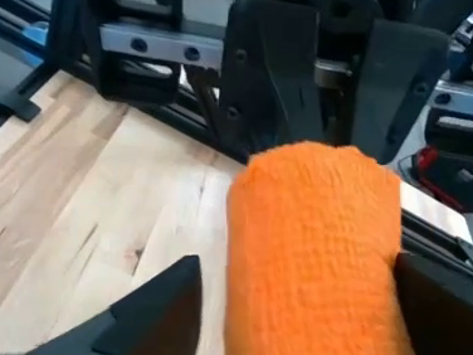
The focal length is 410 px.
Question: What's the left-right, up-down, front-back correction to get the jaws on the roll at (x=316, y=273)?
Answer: right: 0.1 inches; up: 0.4 inches; back: 0.6 inches

